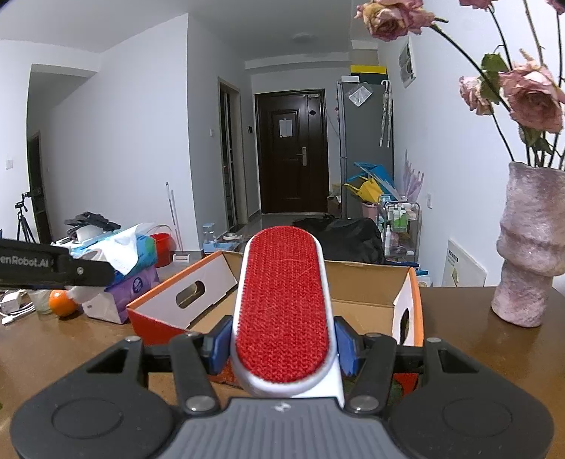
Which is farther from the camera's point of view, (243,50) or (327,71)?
(327,71)

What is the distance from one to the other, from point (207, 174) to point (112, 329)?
2756 mm

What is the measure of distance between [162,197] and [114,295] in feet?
8.317

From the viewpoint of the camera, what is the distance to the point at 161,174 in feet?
8.545

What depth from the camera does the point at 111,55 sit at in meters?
2.356

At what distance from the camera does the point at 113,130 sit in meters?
2.563

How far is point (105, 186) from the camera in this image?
2.748 m

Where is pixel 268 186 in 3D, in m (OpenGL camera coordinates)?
(-0.237, 0.725, -4.700)

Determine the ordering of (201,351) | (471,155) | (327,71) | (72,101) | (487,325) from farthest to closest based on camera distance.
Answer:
(327,71) → (72,101) → (471,155) → (487,325) → (201,351)

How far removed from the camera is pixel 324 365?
10.5 centimetres

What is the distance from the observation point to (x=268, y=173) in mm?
4636

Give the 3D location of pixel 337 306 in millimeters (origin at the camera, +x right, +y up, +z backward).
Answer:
(86, -117, -413)

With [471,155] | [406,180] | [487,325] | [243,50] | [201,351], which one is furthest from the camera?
[243,50]

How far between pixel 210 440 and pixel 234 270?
17.75 inches

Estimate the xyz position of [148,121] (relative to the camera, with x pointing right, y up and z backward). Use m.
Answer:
(-1.364, 1.142, -2.484)

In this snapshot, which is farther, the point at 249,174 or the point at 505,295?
the point at 249,174

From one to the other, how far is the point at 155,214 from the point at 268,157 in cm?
238.8

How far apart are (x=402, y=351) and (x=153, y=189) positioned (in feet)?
9.694

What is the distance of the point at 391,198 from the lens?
205.4cm

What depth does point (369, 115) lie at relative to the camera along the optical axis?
256.2cm

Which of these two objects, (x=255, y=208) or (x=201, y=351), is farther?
(x=255, y=208)

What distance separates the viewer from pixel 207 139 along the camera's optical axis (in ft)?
9.505

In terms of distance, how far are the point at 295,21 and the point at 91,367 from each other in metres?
3.657
